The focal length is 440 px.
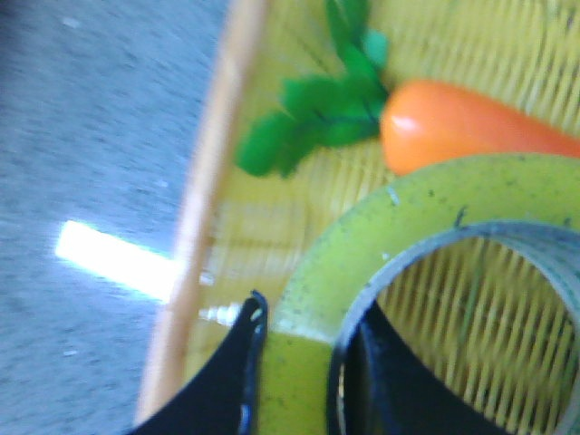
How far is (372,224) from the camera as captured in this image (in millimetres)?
86

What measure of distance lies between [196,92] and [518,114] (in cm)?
15.1

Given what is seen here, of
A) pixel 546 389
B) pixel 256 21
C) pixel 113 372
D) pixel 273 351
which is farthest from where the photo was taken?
pixel 113 372

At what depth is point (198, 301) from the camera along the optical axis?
163 mm

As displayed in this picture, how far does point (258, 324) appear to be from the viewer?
3.89 inches

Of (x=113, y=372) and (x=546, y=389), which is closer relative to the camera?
(x=546, y=389)

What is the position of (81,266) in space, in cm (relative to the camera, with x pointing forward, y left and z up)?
(23.2, 11.0, -3.0)

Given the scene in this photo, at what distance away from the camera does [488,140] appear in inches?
6.66

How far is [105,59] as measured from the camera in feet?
0.784

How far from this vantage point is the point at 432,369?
203 millimetres

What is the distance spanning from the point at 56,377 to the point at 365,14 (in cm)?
23.4

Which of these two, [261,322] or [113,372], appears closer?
[261,322]

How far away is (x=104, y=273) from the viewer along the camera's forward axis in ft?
0.754

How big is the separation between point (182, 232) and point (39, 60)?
0.516 ft

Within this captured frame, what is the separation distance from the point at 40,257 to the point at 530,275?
241 millimetres

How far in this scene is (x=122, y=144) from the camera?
234 mm

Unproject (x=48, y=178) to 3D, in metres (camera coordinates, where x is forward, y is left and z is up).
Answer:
(0.238, 0.131, 0.016)

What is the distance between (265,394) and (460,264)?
0.145 m

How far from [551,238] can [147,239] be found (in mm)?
186

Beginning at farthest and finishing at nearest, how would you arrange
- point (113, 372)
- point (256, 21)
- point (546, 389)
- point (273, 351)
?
1. point (113, 372)
2. point (546, 389)
3. point (256, 21)
4. point (273, 351)

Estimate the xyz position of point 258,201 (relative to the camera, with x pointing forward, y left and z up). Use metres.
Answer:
(0.177, 0.014, 0.003)

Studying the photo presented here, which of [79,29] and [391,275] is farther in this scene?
[79,29]

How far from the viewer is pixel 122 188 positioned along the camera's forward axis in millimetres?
232
